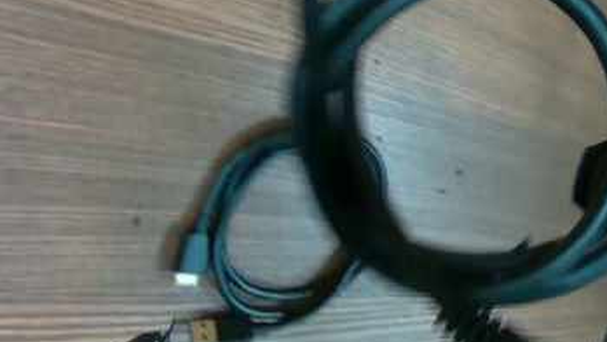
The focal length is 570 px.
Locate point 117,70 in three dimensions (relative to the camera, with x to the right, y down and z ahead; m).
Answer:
(-0.075, -0.042, 0.247)

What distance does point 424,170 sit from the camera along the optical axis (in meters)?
0.35

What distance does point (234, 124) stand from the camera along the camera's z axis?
11.01 inches

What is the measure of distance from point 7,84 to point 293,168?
0.13 m

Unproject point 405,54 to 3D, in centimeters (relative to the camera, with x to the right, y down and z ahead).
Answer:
(6.0, -6.7, 32.3)

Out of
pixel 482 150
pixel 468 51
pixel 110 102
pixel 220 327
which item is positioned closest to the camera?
pixel 110 102

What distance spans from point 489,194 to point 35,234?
11.05 inches

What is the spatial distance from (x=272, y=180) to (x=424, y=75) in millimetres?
114

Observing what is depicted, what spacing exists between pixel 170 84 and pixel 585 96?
330mm

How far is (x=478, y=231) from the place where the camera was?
15.51 inches

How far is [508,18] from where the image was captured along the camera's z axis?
1.182ft

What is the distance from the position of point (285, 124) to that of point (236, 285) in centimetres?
8.5

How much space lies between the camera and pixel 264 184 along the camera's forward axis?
0.967 ft

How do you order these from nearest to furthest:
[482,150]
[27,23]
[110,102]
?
1. [27,23]
2. [110,102]
3. [482,150]

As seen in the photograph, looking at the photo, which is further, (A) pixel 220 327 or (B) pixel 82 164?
(A) pixel 220 327

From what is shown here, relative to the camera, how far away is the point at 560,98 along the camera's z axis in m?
0.41

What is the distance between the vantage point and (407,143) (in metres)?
0.34

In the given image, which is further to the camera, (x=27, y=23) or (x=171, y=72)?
(x=171, y=72)

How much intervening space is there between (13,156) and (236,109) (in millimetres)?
93

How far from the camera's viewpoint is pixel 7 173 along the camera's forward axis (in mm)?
237

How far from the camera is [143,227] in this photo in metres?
0.27

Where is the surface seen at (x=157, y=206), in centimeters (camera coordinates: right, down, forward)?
(-6.5, 1.6, 27.0)

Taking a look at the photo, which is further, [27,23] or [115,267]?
[115,267]
